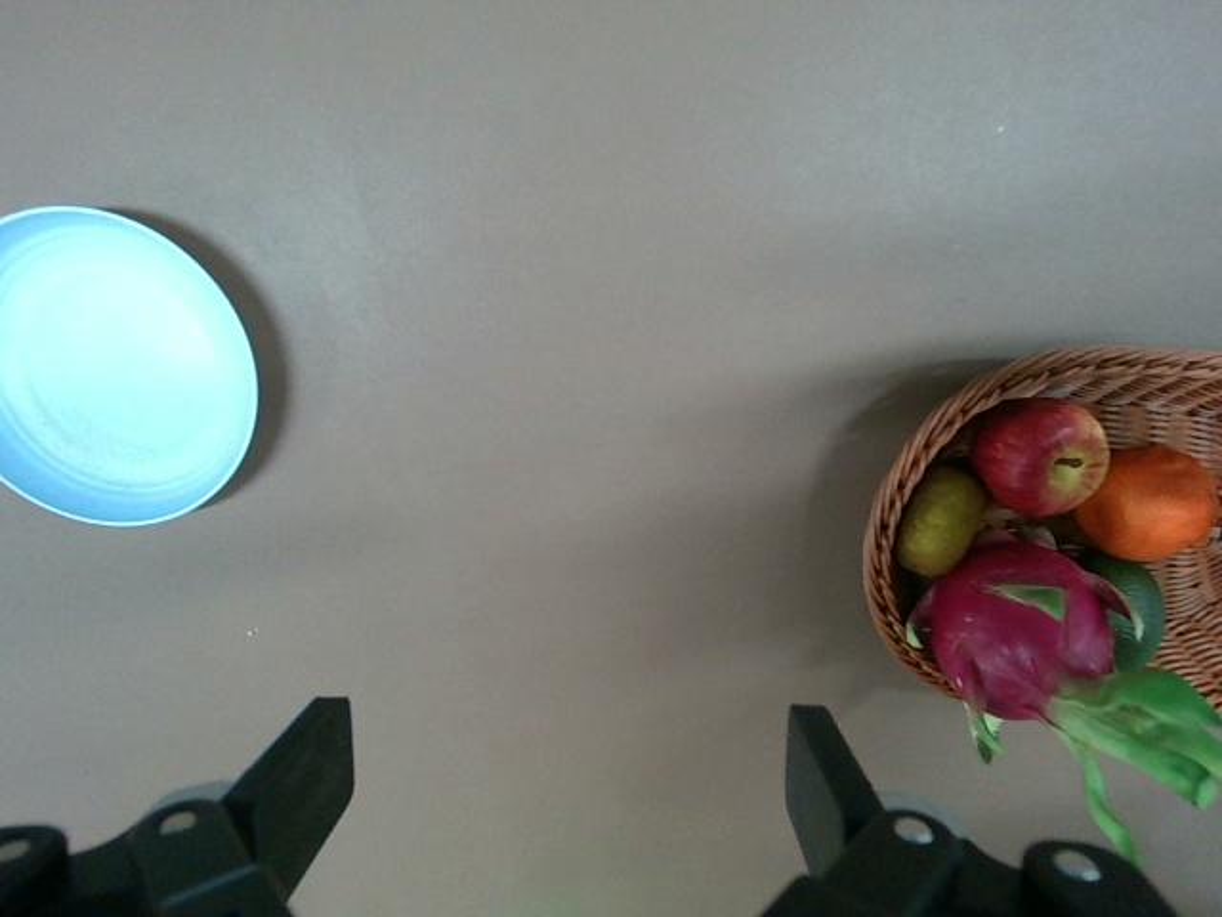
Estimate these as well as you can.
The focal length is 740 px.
Where should a robot be, left or right of the green pear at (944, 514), to push it away from the side edge of the picture it's nearest? right
After rotating the image a quarter turn to the left, would the green pear sit above or below the orange fruit at (1152, 507)? below
